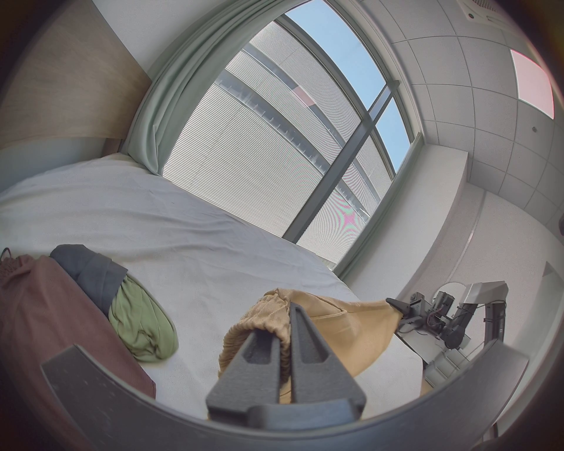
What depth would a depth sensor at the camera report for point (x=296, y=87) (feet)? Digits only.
3.3
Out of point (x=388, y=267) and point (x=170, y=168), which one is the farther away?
point (x=388, y=267)
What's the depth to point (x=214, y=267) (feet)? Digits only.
1.5
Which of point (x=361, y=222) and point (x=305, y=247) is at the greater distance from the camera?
point (x=361, y=222)
